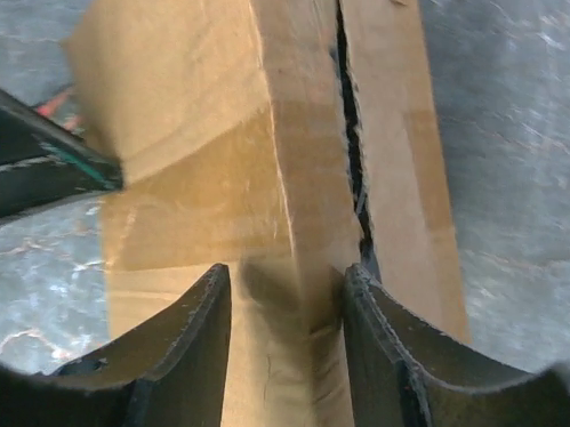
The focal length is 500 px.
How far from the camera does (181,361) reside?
0.258 ft

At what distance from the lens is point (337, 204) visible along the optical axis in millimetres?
152

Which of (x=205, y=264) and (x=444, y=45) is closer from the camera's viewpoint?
(x=205, y=264)

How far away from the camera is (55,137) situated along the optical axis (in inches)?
8.78

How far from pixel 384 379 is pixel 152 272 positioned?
0.527 feet

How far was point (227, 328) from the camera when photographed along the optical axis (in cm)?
12.8

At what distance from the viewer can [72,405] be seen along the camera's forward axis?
0.045 metres

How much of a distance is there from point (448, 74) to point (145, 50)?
0.156 metres

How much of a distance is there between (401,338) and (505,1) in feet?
0.756

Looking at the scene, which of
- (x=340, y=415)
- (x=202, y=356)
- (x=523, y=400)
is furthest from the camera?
(x=340, y=415)

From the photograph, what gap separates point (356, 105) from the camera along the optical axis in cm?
16.3

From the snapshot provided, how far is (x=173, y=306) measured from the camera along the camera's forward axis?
10.7cm

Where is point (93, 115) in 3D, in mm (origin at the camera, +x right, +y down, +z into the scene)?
(-102, -52, 263)

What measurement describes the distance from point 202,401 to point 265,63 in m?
0.096

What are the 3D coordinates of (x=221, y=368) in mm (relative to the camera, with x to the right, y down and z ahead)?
(-15, 37, 117)

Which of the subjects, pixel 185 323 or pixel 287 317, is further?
pixel 287 317

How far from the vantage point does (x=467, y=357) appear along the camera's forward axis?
0.079m

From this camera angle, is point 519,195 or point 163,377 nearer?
point 163,377

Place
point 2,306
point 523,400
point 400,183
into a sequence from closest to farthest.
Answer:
point 523,400, point 400,183, point 2,306

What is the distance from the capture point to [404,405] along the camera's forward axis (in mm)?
64

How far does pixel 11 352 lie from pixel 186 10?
0.996 ft

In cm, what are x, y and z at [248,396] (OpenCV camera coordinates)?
(-1.2, 6.1, 16.4)

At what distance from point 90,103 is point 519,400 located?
265 mm
